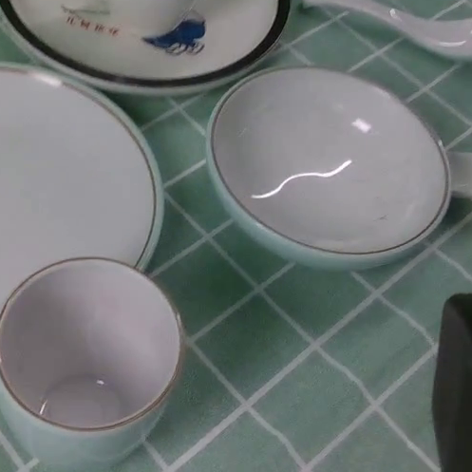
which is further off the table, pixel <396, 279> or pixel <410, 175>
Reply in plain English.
The one that's higher is pixel <410, 175>.
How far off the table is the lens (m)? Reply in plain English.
The camera is 0.374 metres above the table.
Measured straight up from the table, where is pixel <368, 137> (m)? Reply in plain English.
Relative to the table, the height of pixel <368, 137> is 0.017 metres.
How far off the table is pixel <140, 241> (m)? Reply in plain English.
Relative to the table, the height of pixel <140, 241> is 0.016 metres.
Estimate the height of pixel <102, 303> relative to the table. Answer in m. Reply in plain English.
Relative to the table, the height of pixel <102, 303> is 0.051 metres.
